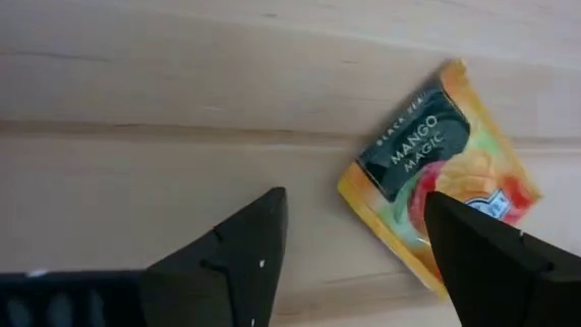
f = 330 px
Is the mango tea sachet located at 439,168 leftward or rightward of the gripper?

Right, no doubt.

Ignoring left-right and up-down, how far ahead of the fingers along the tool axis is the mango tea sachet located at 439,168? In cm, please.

1.2 cm ahead.

